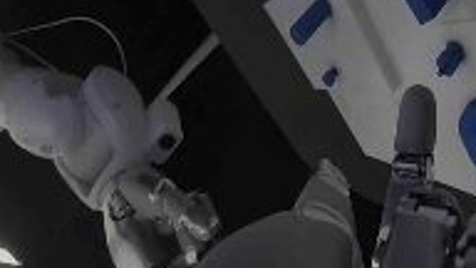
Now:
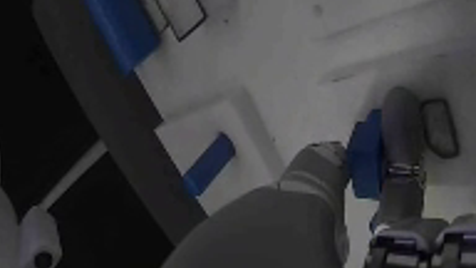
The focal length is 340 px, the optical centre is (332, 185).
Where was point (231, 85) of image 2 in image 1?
out of view
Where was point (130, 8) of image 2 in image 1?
out of view
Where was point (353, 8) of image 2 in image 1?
out of view
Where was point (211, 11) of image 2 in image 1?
out of view
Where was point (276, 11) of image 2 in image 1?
out of view
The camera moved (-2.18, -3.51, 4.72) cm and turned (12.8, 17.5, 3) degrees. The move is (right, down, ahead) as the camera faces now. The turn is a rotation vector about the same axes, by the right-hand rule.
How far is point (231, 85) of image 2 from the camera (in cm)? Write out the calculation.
Same point in image 1: out of view, so can't triangulate
Depth: about 21.5 cm
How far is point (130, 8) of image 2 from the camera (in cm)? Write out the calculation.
Same point in image 1: out of view, so can't triangulate
Depth: about 20.4 cm
